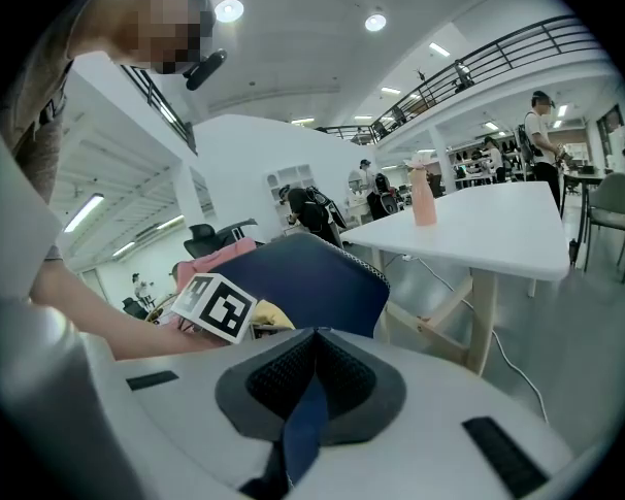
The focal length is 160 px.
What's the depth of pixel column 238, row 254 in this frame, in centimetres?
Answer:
110.2cm.
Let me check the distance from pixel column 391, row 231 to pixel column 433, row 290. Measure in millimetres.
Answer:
Just about 1232mm.
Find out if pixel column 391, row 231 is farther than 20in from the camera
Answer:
no
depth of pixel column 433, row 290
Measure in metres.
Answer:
I'd say 1.168m.
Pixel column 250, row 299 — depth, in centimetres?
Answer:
About 20.2cm from the camera.
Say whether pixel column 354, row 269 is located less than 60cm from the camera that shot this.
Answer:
yes
